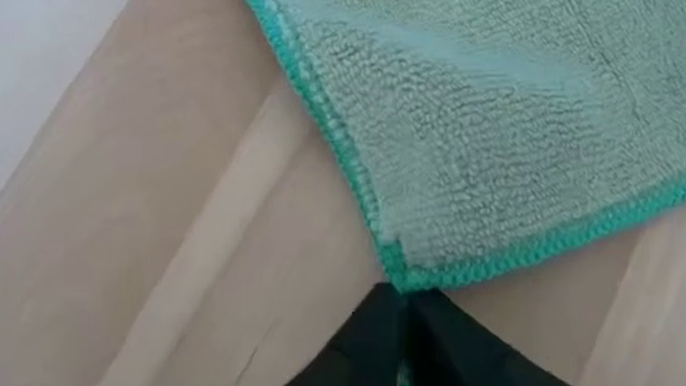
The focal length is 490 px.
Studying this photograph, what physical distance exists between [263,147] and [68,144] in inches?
1.75

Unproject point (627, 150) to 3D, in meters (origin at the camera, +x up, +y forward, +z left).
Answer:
(0.009, 0.101, -0.060)

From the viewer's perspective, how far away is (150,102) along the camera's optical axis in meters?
0.113

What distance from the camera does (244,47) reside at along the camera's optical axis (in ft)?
0.377

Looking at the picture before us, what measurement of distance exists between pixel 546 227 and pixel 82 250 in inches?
3.90

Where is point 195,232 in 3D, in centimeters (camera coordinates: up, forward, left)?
(-0.9, 10.6, 3.2)

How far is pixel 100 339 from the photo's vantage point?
103 mm

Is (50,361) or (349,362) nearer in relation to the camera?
(349,362)

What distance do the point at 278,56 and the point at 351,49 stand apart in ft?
0.052

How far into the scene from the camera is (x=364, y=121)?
104mm

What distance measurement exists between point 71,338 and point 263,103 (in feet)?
0.213

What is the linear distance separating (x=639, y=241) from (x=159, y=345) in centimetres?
10.3

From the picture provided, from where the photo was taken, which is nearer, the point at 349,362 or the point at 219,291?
the point at 349,362

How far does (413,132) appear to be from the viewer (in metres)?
0.103

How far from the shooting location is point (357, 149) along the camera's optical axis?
104 millimetres

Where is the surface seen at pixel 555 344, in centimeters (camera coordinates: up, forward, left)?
(-3.1, 9.7, -4.3)

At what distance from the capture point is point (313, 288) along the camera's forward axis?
10.2 centimetres

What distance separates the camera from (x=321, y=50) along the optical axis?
108 mm

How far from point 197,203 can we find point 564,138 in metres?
0.079

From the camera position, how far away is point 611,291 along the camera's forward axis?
9.8cm

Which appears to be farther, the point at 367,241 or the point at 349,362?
the point at 367,241
